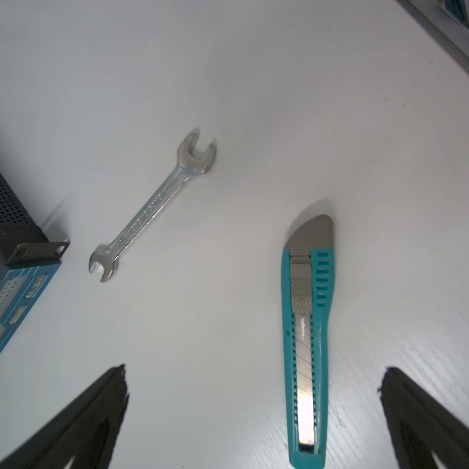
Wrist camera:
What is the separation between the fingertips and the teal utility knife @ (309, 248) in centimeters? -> 9.2 centimetres
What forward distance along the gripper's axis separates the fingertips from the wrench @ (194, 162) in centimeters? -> 14.2 centimetres
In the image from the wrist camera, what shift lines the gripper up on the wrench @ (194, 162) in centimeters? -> 4.7 centimetres left, 4.1 centimetres up
